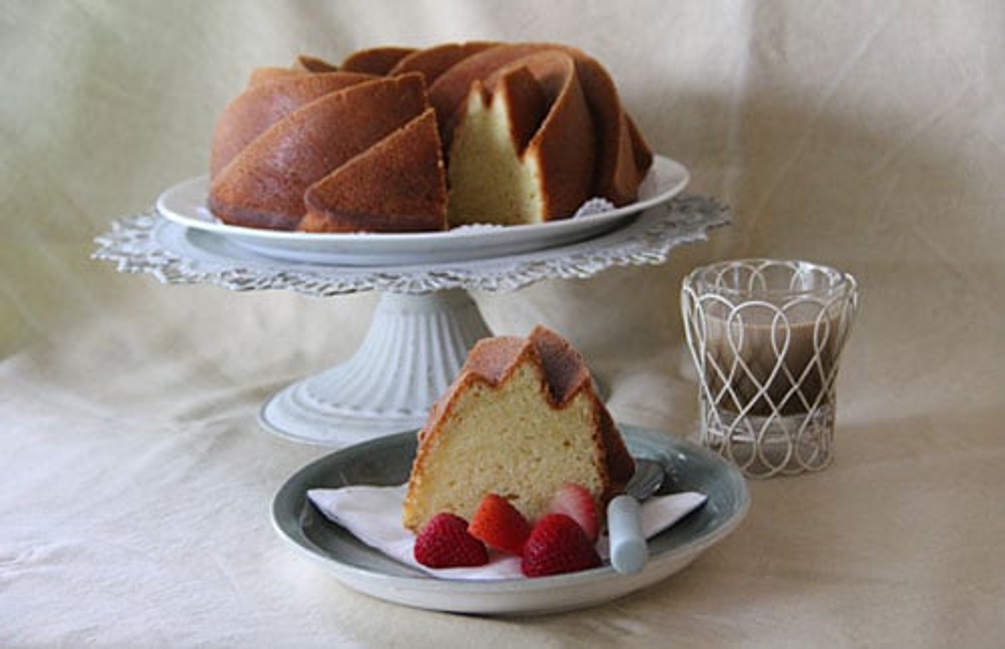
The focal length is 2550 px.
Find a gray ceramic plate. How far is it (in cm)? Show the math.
Position in the image: (513, 591)
Edge pixels: (280, 535), (738, 523)
Size in the image = √((738 - 280)² + (535 - 523)²) = 458 px
Actual size ≈ 21.0 cm
Distance from the camera = focal length × actual size / size in the image = 2550 × 21.0 / 458 = 116.9 cm
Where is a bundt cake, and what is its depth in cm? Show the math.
Position in the image: (475, 143)
Edge pixels: (214, 151), (632, 127)
Size in the image = √((632 - 214)² + (151 - 127)²) = 419 px
Actual size ≈ 22.6 cm
Distance from the camera = focal length × actual size / size in the image = 2550 × 22.6 / 419 = 137.5 cm
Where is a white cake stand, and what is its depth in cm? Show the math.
Position in the image: (403, 310)
Edge pixels: (95, 256), (728, 220)
Size in the image = √((728 - 95)² + (256 - 220)²) = 634 px
Actual size ≈ 35.0 cm
Distance from the camera = focal length × actual size / size in the image = 2550 × 35.0 / 634 = 140.8 cm
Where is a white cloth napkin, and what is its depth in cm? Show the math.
Position in the image: (501, 565)
Edge pixels: (308, 497), (698, 505)
Size in the image = √((698 - 308)² + (505 - 497)²) = 390 px
Actual size ≈ 18.2 cm
Distance from the camera = focal length × actual size / size in the image = 2550 × 18.2 / 390 = 119.0 cm
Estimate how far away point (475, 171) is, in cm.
139.9
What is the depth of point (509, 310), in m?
1.607
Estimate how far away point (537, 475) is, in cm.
119.1
